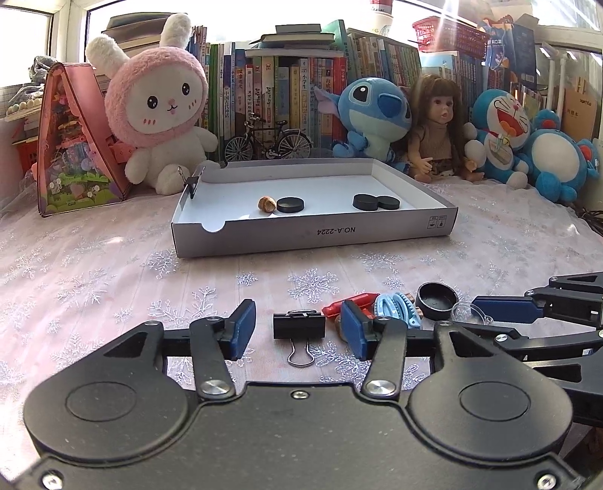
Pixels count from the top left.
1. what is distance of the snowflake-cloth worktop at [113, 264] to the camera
It's about 22.9 centimetres away.
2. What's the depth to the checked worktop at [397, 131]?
I can't tell, because I don't see any checked worktop.
